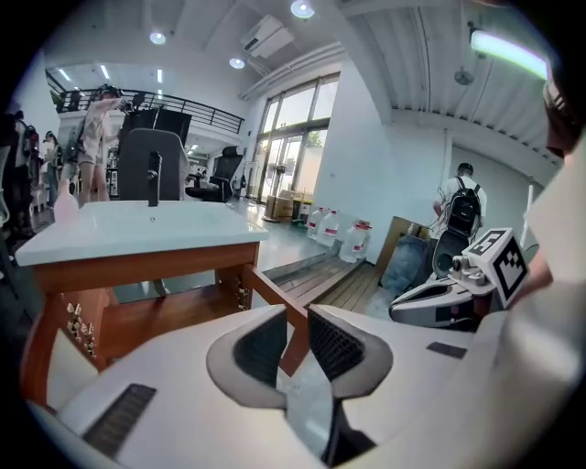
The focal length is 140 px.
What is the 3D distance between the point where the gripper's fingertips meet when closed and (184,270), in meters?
0.30

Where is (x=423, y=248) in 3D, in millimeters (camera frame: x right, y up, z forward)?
(1591, -177, 1343)

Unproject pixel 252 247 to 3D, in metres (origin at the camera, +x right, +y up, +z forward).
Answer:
(-0.121, -0.039, 0.389)

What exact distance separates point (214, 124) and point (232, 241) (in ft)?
22.50

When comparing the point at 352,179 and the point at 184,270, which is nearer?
the point at 184,270

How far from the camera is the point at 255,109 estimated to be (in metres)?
4.49

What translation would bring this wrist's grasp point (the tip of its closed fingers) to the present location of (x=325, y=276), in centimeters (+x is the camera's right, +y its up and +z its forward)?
(31.0, -37.4, 125.4)

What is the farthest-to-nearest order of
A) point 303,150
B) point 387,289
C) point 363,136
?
point 303,150 → point 363,136 → point 387,289

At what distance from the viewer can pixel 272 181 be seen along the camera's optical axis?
4.29 metres

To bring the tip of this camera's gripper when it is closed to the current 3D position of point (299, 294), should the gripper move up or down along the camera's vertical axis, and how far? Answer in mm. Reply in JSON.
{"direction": "down", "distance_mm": 412}

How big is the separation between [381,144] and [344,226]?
66.01 inches

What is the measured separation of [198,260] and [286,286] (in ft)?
2.91

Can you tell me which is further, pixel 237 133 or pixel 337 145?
pixel 237 133

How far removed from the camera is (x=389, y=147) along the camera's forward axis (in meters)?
1.91

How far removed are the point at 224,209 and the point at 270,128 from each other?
17.580 ft

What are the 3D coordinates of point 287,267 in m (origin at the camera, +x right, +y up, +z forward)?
(-0.066, -0.305, 1.236)

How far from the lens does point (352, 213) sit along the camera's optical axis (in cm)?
250.6

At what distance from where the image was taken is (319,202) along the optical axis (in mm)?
2970

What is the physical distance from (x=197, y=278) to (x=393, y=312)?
100.2cm

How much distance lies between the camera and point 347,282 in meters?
1.52

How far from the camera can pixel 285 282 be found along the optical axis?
3.699 feet

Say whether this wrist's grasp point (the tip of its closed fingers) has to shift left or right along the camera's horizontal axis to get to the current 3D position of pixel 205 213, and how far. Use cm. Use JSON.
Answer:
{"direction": "left", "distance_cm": 33.0}

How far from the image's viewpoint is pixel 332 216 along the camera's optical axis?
196.4 cm

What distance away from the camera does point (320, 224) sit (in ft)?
6.70

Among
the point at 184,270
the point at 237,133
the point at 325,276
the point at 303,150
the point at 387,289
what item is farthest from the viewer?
the point at 237,133

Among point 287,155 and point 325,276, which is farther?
point 287,155

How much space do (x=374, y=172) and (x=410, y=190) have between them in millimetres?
707
